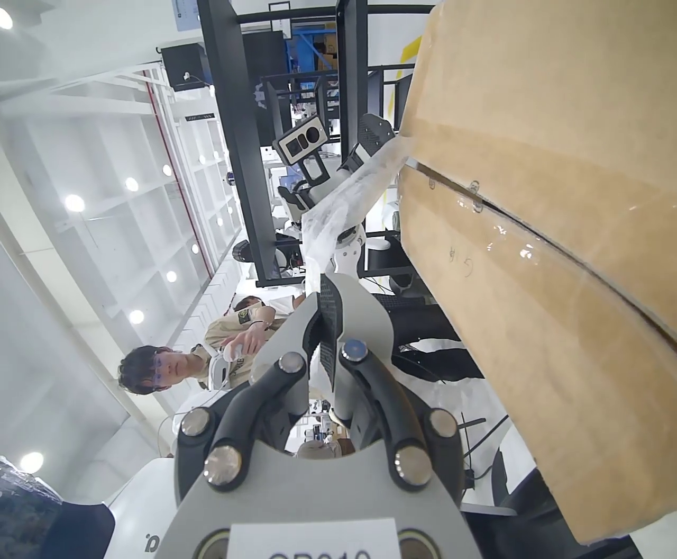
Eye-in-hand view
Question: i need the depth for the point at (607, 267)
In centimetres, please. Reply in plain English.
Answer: The point at (607, 267) has a depth from the camera of 8.9 cm.

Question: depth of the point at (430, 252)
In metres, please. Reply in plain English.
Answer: The distance from the camera to the point at (430, 252) is 0.252 m.

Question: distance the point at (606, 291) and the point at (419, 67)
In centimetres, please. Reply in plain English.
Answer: Going straight from the point at (606, 291) to the point at (419, 67) covers 24.2 cm.

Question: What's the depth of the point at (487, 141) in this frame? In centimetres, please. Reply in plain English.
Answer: The estimated depth of the point at (487, 141) from the camera is 15.0 cm.

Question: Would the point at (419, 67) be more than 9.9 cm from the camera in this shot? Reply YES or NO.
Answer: YES.

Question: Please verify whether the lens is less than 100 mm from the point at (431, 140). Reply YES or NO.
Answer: NO.

